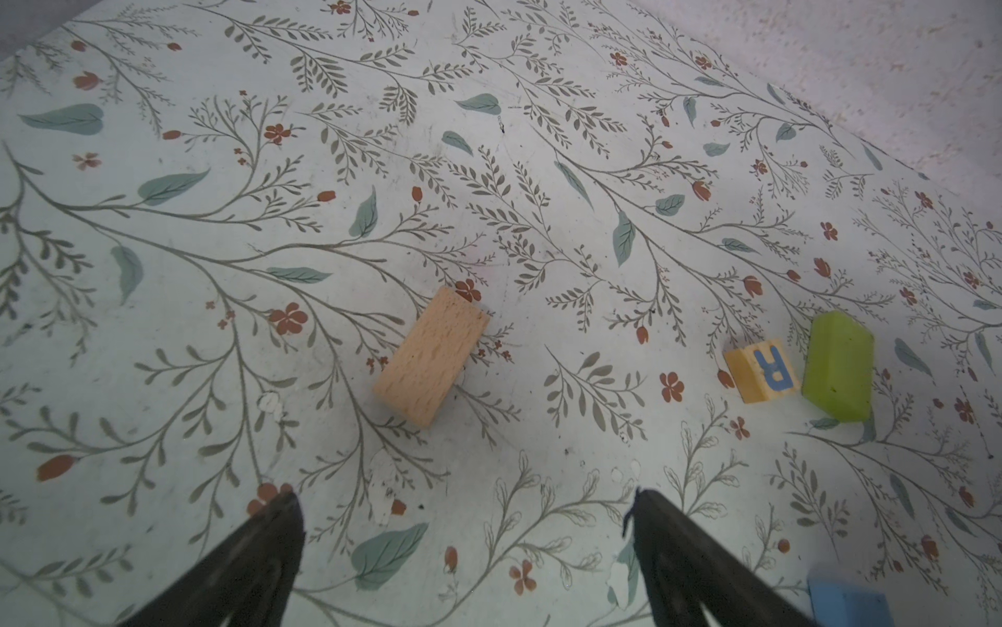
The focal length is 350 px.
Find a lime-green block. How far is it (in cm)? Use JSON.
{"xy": [836, 388], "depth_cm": 21.0}
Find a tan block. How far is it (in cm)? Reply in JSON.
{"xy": [415, 382], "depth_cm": 15.8}
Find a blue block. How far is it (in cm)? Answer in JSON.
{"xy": [847, 606], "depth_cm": 16.8}
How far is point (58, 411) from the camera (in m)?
0.14
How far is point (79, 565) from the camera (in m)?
0.13
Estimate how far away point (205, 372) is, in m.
0.15
